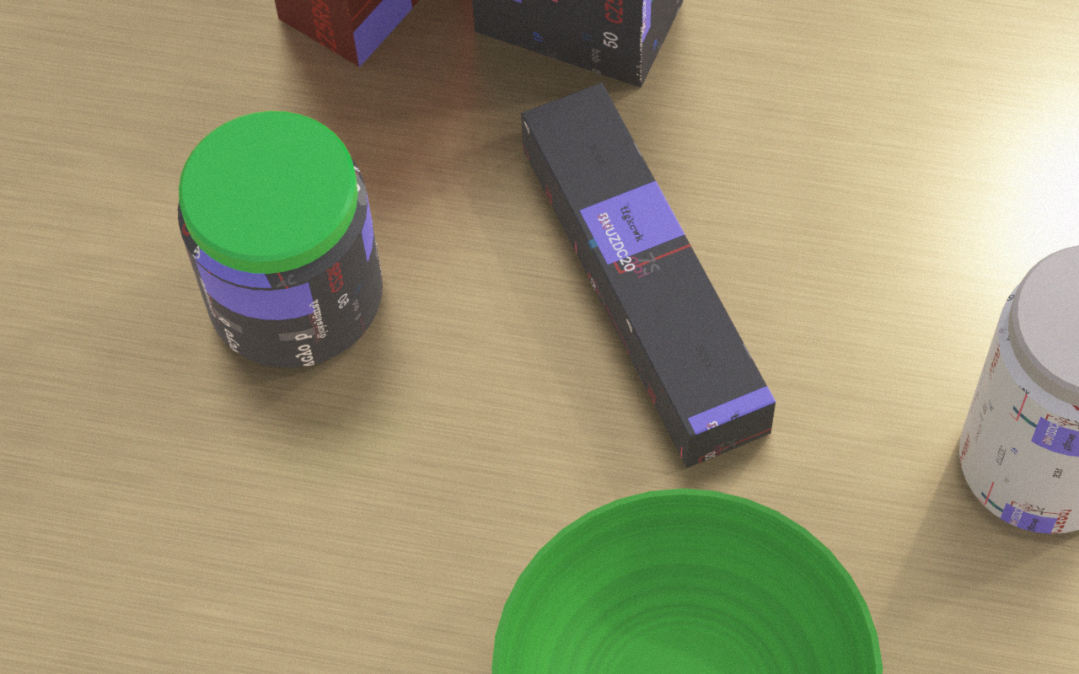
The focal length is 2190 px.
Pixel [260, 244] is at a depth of 996 mm.
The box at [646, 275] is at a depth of 1063 mm.
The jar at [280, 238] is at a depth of 997 mm.
